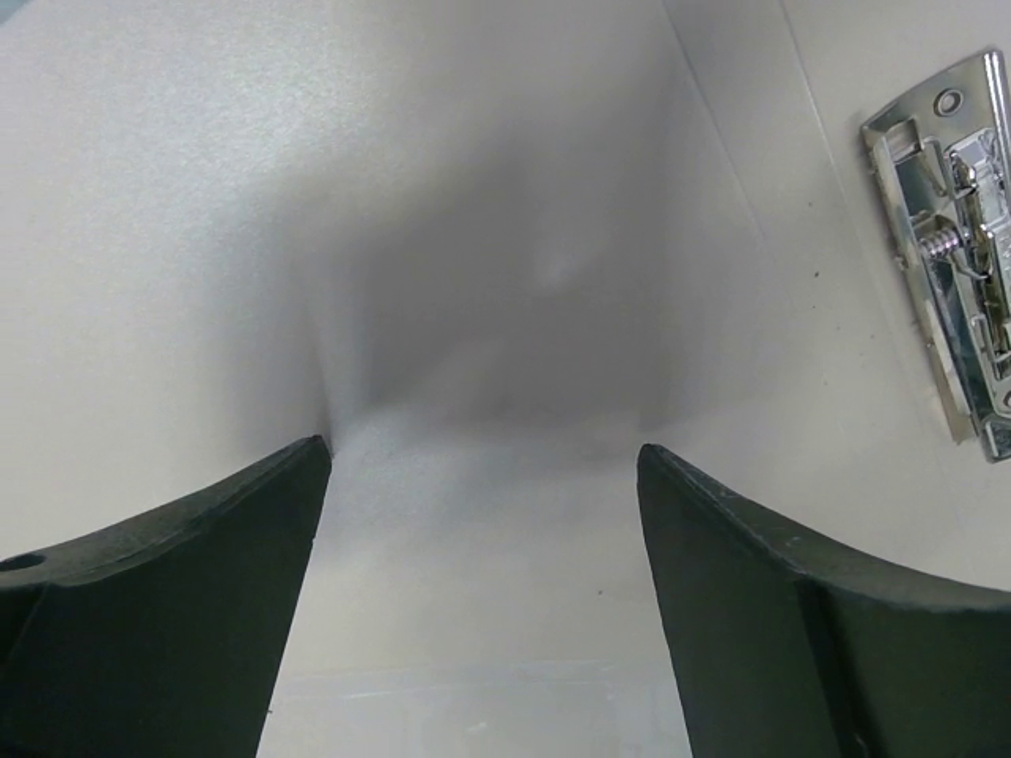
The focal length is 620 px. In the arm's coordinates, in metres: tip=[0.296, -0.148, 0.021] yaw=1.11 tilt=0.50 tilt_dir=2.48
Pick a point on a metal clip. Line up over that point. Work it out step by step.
Metal clip: pixel (939, 146)
Going straight down, the gripper lands at: (476, 435)
Offset right in the image ≈ 0.106 m
Offset up in the image ≈ 0.070 m
Image right, in the arm's axes = (cos(yaw), sin(yaw)) = (cos(1.11), sin(1.11)) = (0.445, 0.896)
Image up, in the arm's axes = (-sin(yaw), cos(yaw)) = (-0.896, 0.445)
Move = offset right × image right + offset up × image up = 0.106 × (0.445, 0.896) + 0.070 × (-0.896, 0.445) = (-0.016, 0.126) m
Target = tip + move = (0.296, -0.148) + (-0.016, 0.126) = (0.280, -0.022) m
Length of the move = √((-0.016)² + 0.126²) = 0.127 m
Already lined up (within 0.02 m)? 0.127 ≥ 0.02, so no
